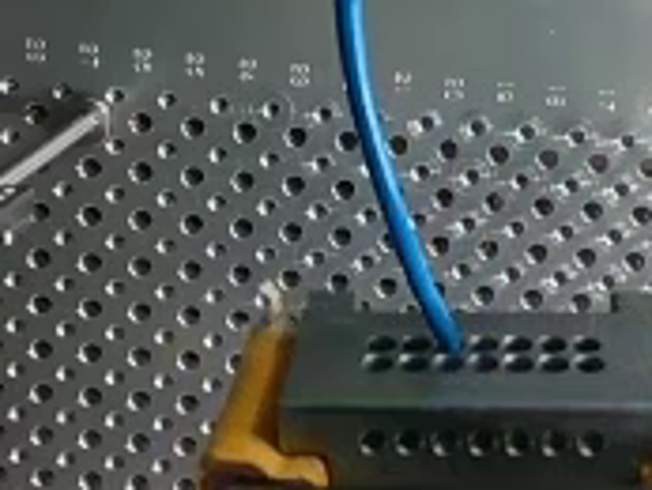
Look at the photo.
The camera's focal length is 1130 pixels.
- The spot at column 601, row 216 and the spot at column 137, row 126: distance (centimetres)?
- 18.7 centimeters
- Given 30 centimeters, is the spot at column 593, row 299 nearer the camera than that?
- no
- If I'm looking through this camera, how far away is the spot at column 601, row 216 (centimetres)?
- 44.6 centimeters
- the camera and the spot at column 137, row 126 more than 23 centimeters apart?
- yes
